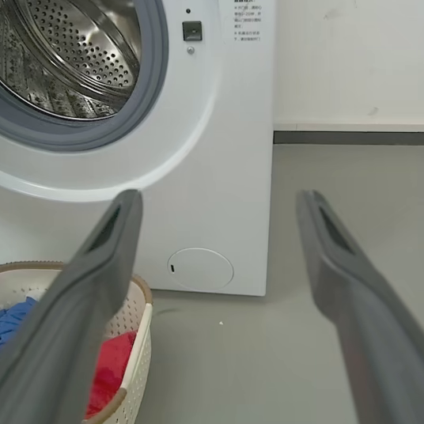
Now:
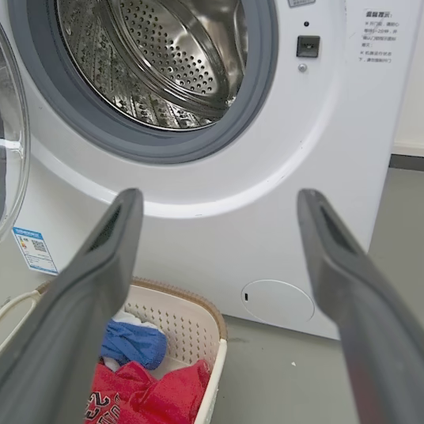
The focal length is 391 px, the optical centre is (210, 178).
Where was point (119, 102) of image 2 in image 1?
[34, 99]
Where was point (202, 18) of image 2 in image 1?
[111, 14]
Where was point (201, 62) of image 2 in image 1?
[115, 57]
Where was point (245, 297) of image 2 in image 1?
[171, 268]
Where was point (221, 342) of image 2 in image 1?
[147, 307]
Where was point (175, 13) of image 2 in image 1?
[84, 10]
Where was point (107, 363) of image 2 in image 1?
hidden
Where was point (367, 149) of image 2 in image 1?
[251, 123]
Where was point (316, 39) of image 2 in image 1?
[198, 24]
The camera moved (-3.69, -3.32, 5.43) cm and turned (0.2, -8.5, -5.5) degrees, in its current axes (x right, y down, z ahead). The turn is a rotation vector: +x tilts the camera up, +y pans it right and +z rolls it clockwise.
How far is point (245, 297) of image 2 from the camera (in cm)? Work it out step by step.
Same point in image 1: (171, 268)
Lens distortion: small
Corrected for the turn = (171, 268) rotated by (-0.2, 8.5, 5.5) degrees = (221, 268)
Parallax in y = 268 - 297 = -29 px
Pixels from centre = 268 - 178 = 90 px
Depth = (focal length * move down - pixels from centre * move ahead) / parallax = (391 * (-3.32) - 90 * 5.43) / (-29) = (-1298.12 - 488.7) / (-29) = -1786.82 / (-29) = 61.6 cm
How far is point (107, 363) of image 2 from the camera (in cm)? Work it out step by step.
Same point in image 1: hidden, so can't triangulate
Estimated depth ≈ 56.5 cm
